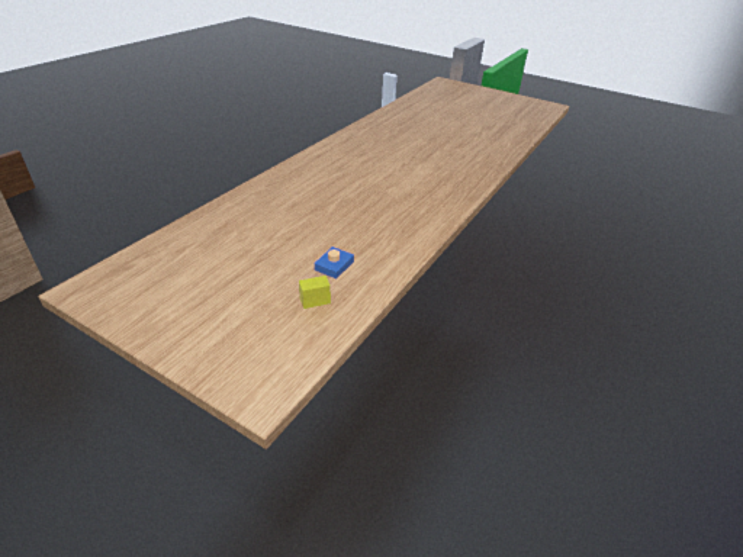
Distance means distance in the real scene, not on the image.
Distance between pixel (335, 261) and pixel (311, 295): 13 cm
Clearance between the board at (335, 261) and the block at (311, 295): 5 cm
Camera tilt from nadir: 51 deg
